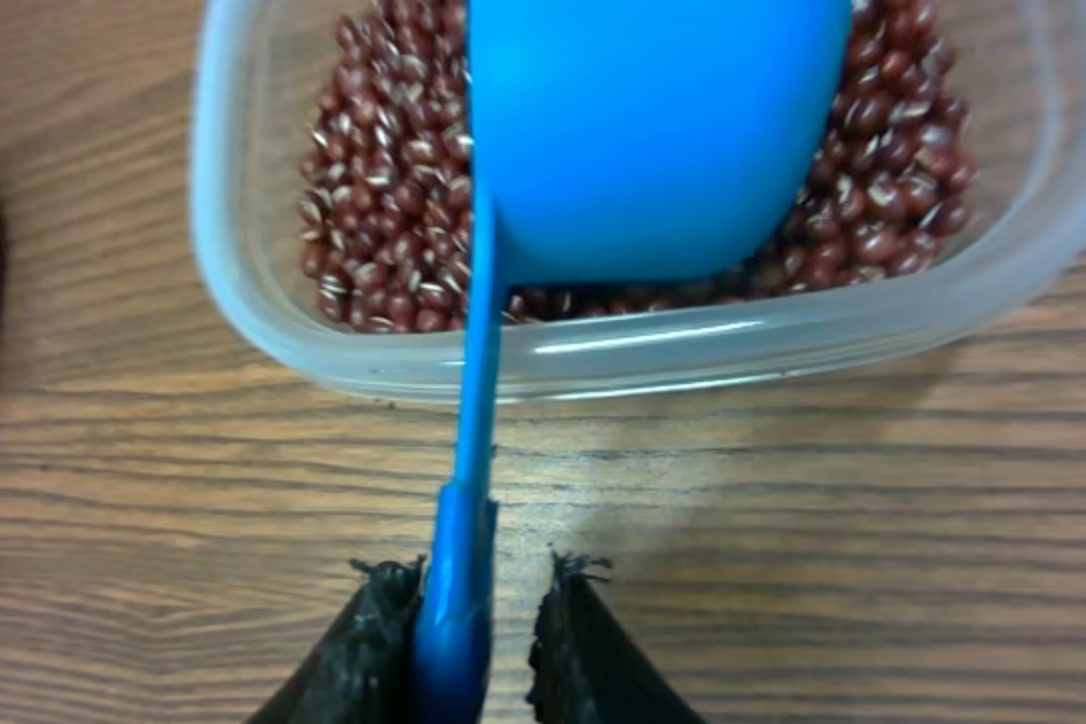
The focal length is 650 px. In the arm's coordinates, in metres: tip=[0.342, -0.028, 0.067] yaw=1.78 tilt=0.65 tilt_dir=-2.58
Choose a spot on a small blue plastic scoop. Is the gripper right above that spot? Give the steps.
Small blue plastic scoop: pixel (650, 103)
Spot straight below the gripper: (490, 598)
Offset right in the image: about 0.025 m
Offset up in the image: about 0.066 m
Image right, in the arm's axes = (cos(yaw), sin(yaw)) = (cos(1.78), sin(1.78)) = (-0.208, 0.978)
Image up, in the arm's axes = (-sin(yaw), cos(yaw)) = (-0.978, -0.208)
Move = offset right * image right + offset up * image up = 0.025 * (-0.208, 0.978) + 0.066 * (-0.978, -0.208) = (-0.070, 0.011) m
New position = tip + move = (0.342, -0.028) + (-0.070, 0.011) = (0.272, -0.017) m
Length of the move = sqrt((-0.070)^2 + 0.011^2) = 0.071 m
Lined up (within 0.02 m)? 0.071 >= 0.02, so no
